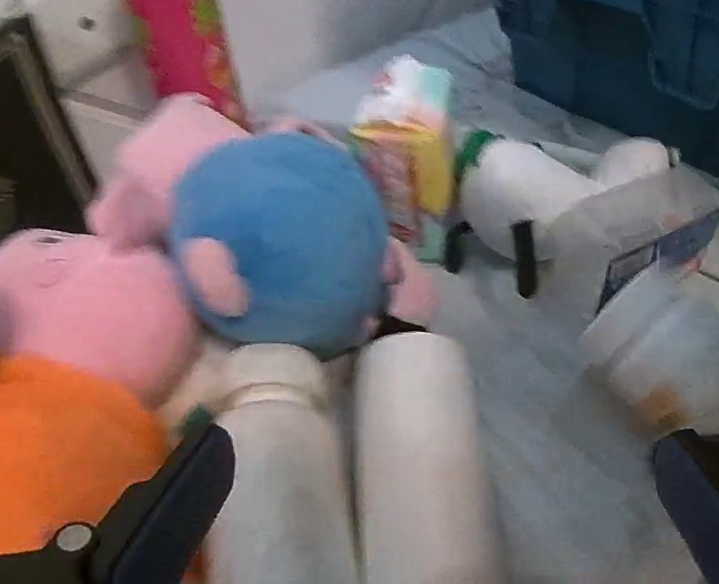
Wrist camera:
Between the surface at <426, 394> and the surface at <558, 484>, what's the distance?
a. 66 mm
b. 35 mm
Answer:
a. 66 mm
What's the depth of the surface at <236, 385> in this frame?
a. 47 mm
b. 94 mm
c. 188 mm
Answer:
c. 188 mm
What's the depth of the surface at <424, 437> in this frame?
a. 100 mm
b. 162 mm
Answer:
b. 162 mm
